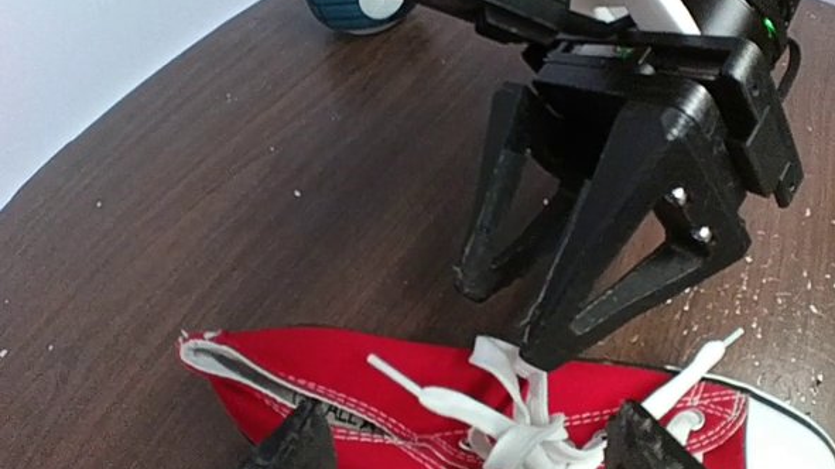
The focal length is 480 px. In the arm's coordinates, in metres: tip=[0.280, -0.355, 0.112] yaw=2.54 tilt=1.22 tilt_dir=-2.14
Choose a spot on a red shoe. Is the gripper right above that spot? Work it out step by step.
Red shoe: at (469, 438)
Spot straight below the gripper: (481, 467)
Offset right in the image: about -0.003 m
Offset up in the image: about 0.012 m
Image right, in the arm's axes = (cos(yaw), sin(yaw)) = (cos(2.54), sin(2.54)) = (-0.824, 0.566)
Image up, in the arm's axes = (-sin(yaw), cos(yaw)) = (-0.566, -0.824)
Move = offset right * image right + offset up * image up = -0.003 * (-0.824, 0.566) + 0.012 * (-0.566, -0.824) = (-0.004, -0.012) m
New position = tip + move = (0.280, -0.355) + (-0.004, -0.012) = (0.276, -0.367) m
Distance to move = sqrt((-0.004)^2 + (-0.012)^2) = 0.013 m
Lined up (within 0.02 m)? 0.013 < 0.02, so yes
